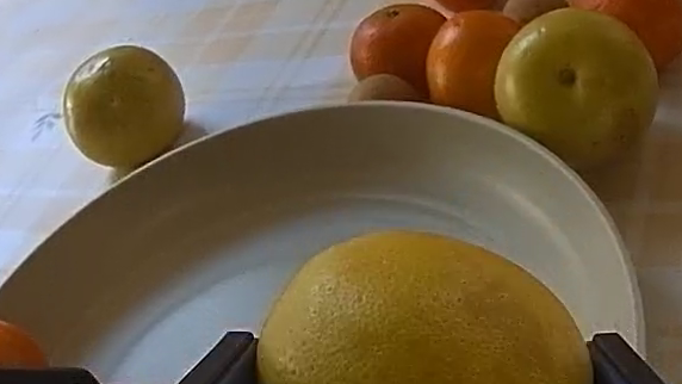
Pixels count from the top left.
<question>With the gripper opened to 8 cm, will the pale round fruit at (574, 88) fit between the fingers?</question>
<answer>Yep.</answer>
<question>How much distance separates the camera from the big lemon at (421, 373) in cm?</question>
<answer>~11.2 cm.</answer>
<question>Depth comparison between the small yellow fruit at (123, 104) and the pale round fruit at (574, 88): which is farther?</question>
<answer>The small yellow fruit.</answer>
